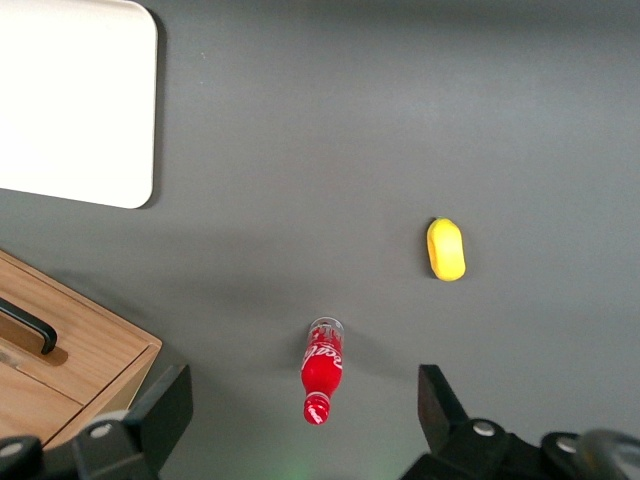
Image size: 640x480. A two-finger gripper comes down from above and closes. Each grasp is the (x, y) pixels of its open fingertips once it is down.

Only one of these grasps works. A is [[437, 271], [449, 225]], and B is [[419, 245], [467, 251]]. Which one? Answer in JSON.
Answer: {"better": "B", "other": "too_narrow"}

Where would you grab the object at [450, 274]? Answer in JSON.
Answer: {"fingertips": [[420, 251], [464, 245]]}

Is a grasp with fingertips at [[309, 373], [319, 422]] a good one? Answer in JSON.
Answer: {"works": true}

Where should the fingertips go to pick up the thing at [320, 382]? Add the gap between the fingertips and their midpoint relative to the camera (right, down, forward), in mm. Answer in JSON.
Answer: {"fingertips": [[295, 394], [339, 391]], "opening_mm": 51, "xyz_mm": [-9, 176, 444]}

